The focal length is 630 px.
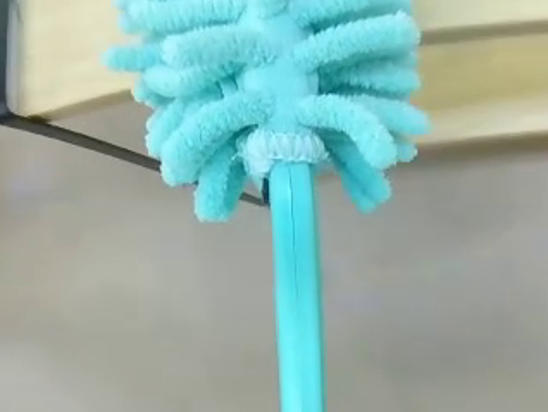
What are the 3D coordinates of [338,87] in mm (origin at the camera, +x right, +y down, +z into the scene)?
(15, -27, 142)

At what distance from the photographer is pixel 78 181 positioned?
0.684m

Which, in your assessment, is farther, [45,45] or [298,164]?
[45,45]

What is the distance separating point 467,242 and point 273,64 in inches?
16.74

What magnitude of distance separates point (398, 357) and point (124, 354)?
0.292m

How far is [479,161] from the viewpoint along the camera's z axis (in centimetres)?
52.7

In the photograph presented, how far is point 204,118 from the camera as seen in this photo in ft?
0.440

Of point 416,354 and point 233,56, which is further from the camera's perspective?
point 416,354

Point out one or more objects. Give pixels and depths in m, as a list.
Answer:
- duster (298, 304): 0.135 m

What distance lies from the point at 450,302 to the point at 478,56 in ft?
0.757

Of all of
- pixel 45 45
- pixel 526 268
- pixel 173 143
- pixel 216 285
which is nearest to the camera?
pixel 173 143

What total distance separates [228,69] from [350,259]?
0.438 meters

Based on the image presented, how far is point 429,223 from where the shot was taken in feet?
1.765

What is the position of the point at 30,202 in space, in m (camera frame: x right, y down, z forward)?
(-0.288, -0.010, 0.709)

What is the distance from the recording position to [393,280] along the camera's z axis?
0.545m

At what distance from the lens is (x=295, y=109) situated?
13.5 cm

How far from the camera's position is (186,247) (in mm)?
625

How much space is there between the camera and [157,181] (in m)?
0.644
